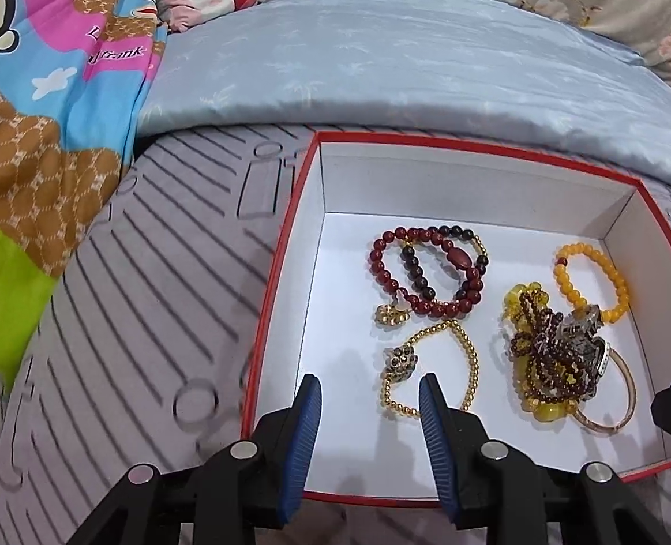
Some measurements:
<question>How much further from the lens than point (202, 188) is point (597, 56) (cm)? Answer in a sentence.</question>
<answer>The additional distance from the camera to point (597, 56), beyond point (202, 188), is 35.7 cm.</answer>
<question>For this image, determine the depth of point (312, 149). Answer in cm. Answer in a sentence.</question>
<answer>Point (312, 149) lies at roughly 20.0 cm from the camera.</answer>
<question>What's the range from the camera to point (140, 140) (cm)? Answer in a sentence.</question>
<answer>Seen from the camera, point (140, 140) lies at a depth of 34.3 cm.</answer>
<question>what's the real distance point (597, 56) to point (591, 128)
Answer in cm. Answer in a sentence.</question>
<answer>Between point (597, 56) and point (591, 128), the distance is 70.1 cm.</answer>
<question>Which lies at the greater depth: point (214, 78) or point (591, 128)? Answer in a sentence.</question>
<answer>Of point (214, 78) and point (591, 128), the one farther from the camera is point (214, 78).</answer>
